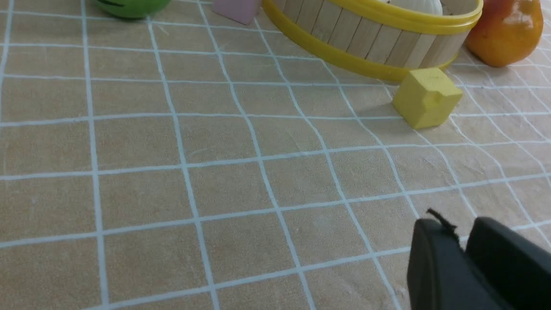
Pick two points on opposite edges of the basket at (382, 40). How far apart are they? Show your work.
Real size ≈ 18.2 cm
Edge pixels: (272, 21), (476, 21)
Size in pixels = 476 - 272 = 204 px
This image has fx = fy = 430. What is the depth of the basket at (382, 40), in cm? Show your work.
Distance = focal length · real size / size in pixels = 430 · 18.2 / 204 = 38.4 cm
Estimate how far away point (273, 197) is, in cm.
26.2
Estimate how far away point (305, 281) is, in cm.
23.0
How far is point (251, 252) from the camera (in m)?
0.23
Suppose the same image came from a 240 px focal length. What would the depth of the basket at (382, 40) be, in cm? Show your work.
Distance = focal length · real size / size in pixels = 240 · 18.2 / 204 = 21.4 cm
